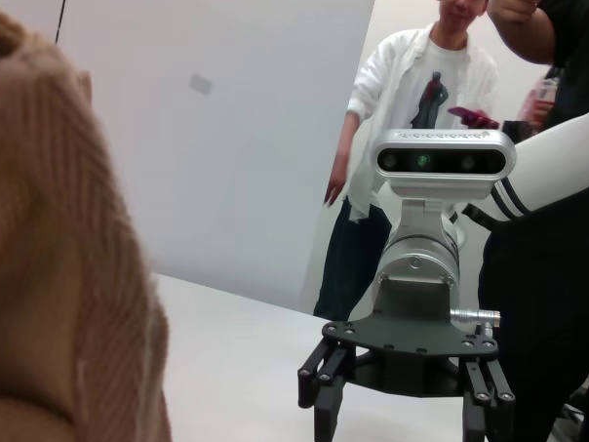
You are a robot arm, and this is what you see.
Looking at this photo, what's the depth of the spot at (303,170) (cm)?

The camera is 88.0 centimeters from the spot at (303,170).

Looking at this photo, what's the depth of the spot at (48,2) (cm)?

The camera is 78.1 centimeters from the spot at (48,2).

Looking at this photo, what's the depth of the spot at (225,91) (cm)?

The camera is 85.1 centimeters from the spot at (225,91).

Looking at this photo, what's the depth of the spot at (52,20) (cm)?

The camera is 79.3 centimeters from the spot at (52,20).

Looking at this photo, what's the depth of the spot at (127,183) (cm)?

The camera is 84.9 centimeters from the spot at (127,183).

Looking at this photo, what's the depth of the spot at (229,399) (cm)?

The camera is 56.2 centimeters from the spot at (229,399).

